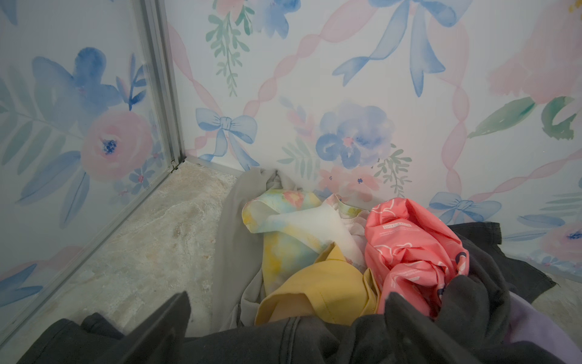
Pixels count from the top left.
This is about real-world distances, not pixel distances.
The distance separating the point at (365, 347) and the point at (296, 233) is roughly 15 cm.
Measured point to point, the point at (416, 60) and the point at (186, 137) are 49 cm apart.
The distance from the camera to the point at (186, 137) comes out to 50 cm.
